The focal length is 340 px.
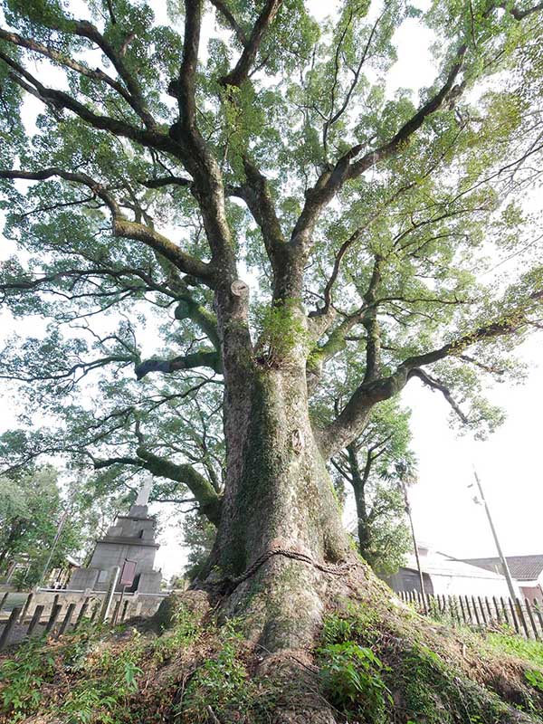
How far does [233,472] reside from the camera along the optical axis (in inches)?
175

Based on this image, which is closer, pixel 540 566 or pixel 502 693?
pixel 502 693

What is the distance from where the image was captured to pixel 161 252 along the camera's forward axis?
19.8 feet

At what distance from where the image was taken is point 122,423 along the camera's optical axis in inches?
413

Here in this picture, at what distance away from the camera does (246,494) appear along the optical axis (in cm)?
396

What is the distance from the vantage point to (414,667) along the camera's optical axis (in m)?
2.20

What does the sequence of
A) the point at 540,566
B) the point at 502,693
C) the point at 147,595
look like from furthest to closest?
1. the point at 540,566
2. the point at 147,595
3. the point at 502,693

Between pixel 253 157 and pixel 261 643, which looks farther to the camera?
pixel 253 157

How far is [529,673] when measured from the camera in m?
2.61

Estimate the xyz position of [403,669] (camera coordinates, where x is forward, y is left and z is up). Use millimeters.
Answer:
(2209, -846, -1975)

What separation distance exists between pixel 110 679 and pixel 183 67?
7.14 m

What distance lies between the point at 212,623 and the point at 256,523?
960 mm

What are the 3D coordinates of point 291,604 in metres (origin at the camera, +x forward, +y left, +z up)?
(2.78, -0.16, -1.96)

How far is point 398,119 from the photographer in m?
8.03

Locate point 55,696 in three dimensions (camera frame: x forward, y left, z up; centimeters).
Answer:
(200, 126, -195)

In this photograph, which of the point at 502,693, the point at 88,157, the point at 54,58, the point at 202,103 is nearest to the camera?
the point at 502,693

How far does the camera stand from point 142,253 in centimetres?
871

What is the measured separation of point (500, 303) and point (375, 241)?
263 cm

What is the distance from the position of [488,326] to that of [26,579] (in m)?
26.8

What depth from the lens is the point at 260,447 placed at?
4160 mm

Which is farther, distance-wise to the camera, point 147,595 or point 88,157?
point 147,595

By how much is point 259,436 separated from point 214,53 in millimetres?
8894

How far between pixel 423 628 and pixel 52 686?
280 centimetres
